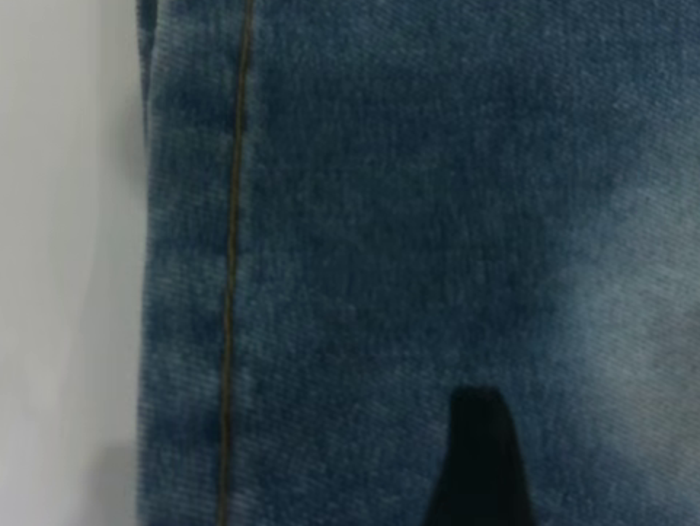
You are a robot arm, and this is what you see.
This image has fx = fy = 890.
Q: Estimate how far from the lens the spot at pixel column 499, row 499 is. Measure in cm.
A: 10 centimeters.
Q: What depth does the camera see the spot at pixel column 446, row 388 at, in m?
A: 0.16 meters.
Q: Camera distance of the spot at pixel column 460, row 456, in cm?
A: 11 centimeters.
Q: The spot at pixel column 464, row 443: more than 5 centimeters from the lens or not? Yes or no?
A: Yes.
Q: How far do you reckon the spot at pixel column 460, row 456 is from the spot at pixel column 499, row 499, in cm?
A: 1 centimeter.
